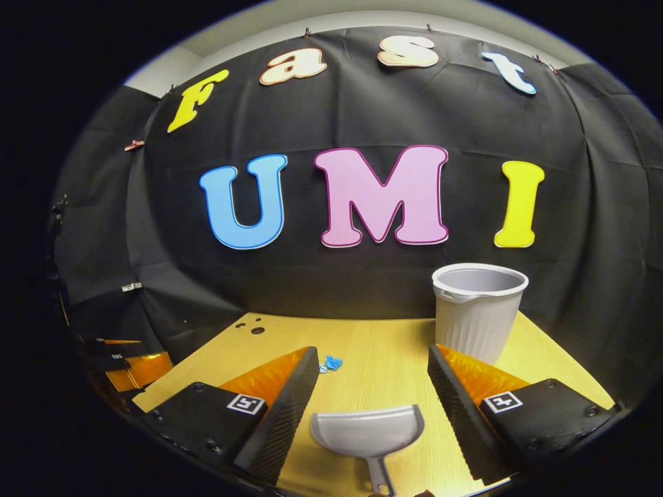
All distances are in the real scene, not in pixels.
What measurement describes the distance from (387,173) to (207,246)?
704 mm

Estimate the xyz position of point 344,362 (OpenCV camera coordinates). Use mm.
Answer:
(23, 332, 502)

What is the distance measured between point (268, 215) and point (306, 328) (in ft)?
1.448

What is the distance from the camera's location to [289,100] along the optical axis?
21.58 inches

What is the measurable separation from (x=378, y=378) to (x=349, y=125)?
29.46 inches

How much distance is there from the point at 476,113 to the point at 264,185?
0.692m

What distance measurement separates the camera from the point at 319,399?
1.219 feet

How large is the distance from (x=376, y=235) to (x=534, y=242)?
0.530 metres

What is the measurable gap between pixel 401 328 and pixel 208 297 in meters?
0.771

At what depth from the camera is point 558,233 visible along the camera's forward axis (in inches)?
17.42

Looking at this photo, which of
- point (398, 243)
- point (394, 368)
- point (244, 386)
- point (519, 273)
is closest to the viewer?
point (244, 386)

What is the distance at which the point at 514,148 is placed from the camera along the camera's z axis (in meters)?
0.422

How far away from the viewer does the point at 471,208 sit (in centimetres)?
52.4

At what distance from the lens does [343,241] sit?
0.647m

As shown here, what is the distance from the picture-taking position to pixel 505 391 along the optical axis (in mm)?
57

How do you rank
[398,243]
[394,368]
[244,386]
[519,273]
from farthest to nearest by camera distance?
1. [398,243]
2. [394,368]
3. [519,273]
4. [244,386]

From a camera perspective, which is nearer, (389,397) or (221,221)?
(389,397)

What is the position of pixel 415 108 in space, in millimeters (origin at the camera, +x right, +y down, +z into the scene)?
(213, -456, 474)

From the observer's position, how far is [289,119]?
568 millimetres

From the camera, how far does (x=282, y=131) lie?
1.917 ft

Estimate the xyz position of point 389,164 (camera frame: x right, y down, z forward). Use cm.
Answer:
(14.8, -26.1, 54.6)

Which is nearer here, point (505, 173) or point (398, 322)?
point (505, 173)
